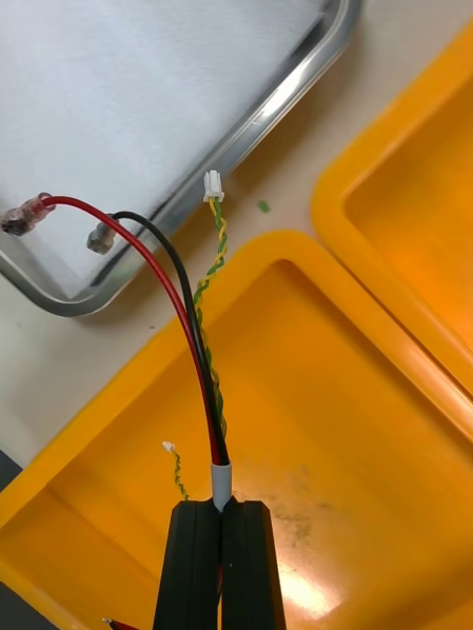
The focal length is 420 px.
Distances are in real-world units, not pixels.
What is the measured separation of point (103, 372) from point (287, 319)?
139mm

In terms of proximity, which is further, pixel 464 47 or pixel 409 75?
pixel 409 75

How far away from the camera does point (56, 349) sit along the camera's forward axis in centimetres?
30.0

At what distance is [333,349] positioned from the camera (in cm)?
27.9

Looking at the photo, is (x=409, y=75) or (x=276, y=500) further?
(x=276, y=500)

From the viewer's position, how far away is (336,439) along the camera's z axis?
0.30 meters

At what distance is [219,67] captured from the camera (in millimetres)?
233

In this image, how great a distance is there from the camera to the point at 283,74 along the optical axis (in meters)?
0.22

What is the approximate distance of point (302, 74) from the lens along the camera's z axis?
0.21 meters

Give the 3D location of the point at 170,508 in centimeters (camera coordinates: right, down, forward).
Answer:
(-5.2, 15.3, 32.6)

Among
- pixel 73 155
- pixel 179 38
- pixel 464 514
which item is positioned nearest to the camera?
pixel 179 38

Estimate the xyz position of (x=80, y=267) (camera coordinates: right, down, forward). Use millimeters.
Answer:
(-102, -31, 269)

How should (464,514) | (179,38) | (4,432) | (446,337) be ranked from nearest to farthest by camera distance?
(446,337), (179,38), (464,514), (4,432)

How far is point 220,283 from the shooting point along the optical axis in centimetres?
20.7

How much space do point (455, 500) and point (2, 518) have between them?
0.31 metres

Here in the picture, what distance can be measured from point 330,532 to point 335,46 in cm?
32.1

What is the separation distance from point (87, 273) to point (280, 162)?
14.1 centimetres

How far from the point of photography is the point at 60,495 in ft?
1.09

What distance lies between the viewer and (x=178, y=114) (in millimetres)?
241

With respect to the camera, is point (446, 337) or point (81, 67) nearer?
point (446, 337)

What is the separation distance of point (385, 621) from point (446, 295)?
0.27 m

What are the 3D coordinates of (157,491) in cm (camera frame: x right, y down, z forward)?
(-6.2, 13.8, 32.2)

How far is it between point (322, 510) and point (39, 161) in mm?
314
